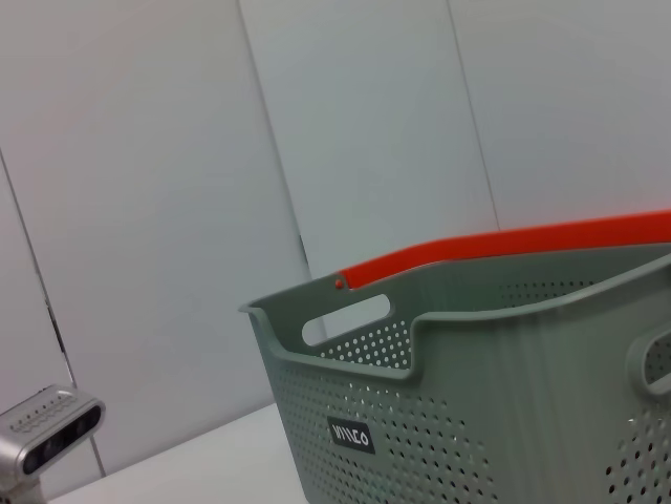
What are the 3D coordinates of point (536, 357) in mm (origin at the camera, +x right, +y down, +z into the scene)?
(93, 50, 306)

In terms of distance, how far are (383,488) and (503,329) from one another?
187mm

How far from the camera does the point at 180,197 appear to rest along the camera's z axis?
91.4cm

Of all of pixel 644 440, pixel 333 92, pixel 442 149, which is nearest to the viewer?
pixel 644 440

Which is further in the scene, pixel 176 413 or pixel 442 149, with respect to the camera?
pixel 176 413

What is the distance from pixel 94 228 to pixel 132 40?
0.871ft

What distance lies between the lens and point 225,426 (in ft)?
2.965

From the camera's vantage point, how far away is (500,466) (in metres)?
0.337

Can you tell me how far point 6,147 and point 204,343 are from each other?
0.367 meters

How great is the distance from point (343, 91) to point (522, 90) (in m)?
0.282

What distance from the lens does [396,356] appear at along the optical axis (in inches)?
26.93

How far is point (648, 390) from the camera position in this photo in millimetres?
323

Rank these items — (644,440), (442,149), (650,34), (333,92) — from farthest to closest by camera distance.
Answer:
(333,92) > (442,149) > (650,34) > (644,440)

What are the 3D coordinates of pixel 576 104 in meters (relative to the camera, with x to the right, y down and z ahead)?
(0.197, -0.126, 0.540)

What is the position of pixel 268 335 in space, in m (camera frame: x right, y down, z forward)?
(-0.061, 0.068, 0.527)

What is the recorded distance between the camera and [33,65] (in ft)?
2.741

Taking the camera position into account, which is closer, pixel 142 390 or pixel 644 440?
pixel 644 440

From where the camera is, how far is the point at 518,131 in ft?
1.971

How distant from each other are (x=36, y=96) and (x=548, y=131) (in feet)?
2.130

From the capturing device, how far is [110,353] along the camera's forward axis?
0.873 m

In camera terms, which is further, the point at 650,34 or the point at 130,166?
the point at 130,166

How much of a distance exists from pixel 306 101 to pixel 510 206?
1.193 feet

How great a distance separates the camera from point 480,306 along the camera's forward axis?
66.7cm
